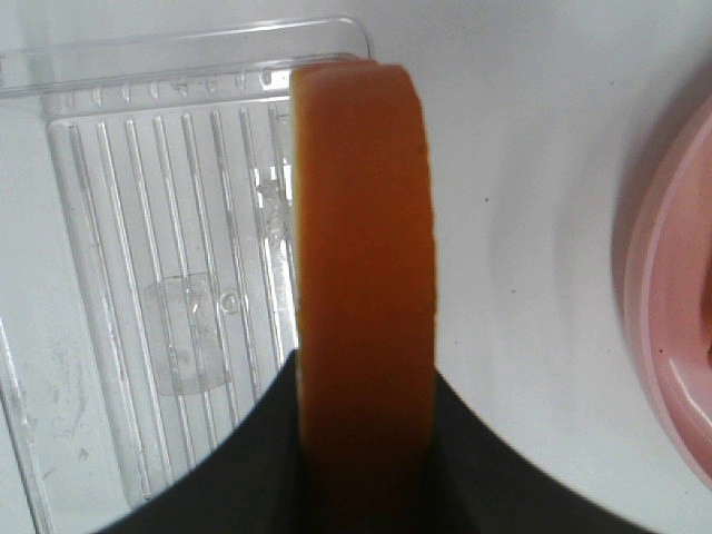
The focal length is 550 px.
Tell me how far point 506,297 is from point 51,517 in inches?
8.86

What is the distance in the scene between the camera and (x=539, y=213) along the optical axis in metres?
0.221

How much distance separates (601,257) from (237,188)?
0.490ft

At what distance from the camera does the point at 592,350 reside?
9.11 inches

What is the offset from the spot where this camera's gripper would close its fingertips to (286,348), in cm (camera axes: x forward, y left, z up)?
(11.2, 2.8, -1.3)

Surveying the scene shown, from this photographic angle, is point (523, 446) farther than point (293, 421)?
Yes

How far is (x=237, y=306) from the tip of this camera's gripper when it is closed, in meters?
0.119

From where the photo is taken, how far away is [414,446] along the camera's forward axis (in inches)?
3.36

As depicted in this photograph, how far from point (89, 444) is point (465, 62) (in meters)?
0.225

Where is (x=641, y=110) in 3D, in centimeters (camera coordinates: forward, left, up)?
(21.2, -11.0, 5.1)

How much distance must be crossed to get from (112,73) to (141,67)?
0.45 inches

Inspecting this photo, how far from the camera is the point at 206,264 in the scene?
226 millimetres

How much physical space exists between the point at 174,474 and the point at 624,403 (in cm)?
19.8

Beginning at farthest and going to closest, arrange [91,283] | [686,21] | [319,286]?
[91,283]
[686,21]
[319,286]

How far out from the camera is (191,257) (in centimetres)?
22.6

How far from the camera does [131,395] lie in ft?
0.781

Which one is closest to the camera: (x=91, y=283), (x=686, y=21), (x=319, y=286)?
(x=319, y=286)

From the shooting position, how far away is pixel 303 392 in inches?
3.20

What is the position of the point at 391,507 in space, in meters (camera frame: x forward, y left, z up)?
(0.088, -0.006, -0.042)

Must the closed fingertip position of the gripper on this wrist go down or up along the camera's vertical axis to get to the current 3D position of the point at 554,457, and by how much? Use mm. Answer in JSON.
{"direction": "down", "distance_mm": 62}

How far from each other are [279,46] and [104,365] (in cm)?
15.1

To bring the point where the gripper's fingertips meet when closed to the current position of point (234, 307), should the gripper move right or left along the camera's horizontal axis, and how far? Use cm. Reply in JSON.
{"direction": "left", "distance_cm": 5.0}

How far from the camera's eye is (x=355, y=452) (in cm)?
8.4

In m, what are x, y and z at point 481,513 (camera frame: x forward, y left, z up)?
(0.062, -0.014, -0.030)

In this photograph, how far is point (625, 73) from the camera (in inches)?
8.25

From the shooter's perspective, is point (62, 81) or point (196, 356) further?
point (196, 356)
